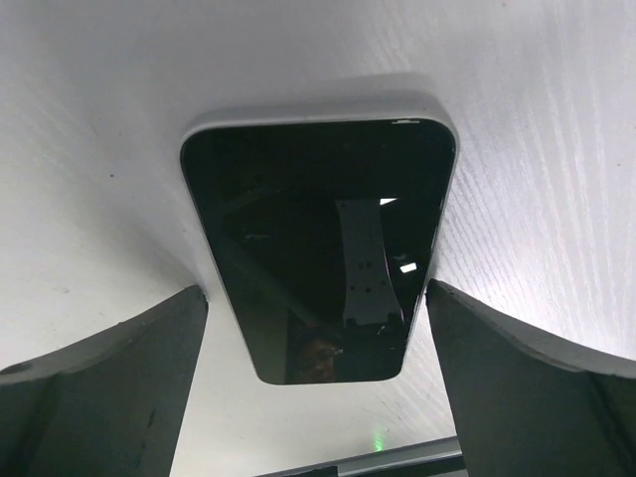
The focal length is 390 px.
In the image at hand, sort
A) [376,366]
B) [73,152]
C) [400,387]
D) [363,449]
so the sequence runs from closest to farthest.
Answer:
[73,152] → [376,366] → [400,387] → [363,449]

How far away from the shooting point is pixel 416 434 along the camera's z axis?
0.934 ft

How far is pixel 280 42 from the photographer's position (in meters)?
0.088

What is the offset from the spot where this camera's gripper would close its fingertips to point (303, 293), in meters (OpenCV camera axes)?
(-0.004, 0.001, -0.009)

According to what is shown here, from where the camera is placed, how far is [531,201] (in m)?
0.123

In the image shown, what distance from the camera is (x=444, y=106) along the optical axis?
100 millimetres

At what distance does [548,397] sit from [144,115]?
0.110 m

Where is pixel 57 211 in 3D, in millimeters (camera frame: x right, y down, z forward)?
(-82, -10, 120)

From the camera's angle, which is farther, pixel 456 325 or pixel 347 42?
pixel 456 325

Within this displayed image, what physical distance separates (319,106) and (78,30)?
56mm

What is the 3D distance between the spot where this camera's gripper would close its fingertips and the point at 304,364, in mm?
49

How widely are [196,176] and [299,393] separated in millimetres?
160

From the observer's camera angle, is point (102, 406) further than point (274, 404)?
No

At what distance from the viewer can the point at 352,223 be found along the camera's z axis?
0.382 feet

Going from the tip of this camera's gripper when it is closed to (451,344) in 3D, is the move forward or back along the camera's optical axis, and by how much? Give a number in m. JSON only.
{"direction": "back", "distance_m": 0.028}

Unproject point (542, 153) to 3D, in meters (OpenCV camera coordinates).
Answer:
(0.064, -0.026, 0.111)

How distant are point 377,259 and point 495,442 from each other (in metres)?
0.060

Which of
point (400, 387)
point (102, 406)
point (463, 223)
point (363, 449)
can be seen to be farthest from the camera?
point (363, 449)

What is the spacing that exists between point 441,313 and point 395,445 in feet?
0.712

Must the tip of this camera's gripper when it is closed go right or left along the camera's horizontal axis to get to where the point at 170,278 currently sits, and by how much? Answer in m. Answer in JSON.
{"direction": "left", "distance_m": 0.055}

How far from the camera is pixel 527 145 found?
109 millimetres

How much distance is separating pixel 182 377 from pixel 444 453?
281mm

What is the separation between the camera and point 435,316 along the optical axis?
0.451 ft

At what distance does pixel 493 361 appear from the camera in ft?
0.302

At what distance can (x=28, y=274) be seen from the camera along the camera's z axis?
0.141 metres

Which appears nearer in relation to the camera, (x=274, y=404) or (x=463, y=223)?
(x=463, y=223)

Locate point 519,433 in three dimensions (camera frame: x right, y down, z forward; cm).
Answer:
(4.2, 4.0, 8.1)
